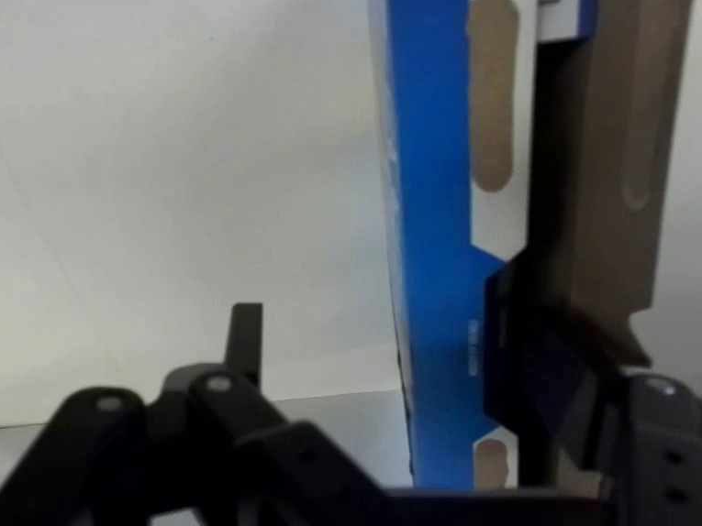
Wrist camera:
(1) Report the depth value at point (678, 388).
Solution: 5.1 in
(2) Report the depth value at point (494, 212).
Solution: 6.1 in
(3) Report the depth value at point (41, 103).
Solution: 10.8 in
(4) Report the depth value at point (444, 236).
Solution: 6.3 in
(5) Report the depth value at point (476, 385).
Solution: 7.1 in
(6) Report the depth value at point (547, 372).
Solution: 6.2 in
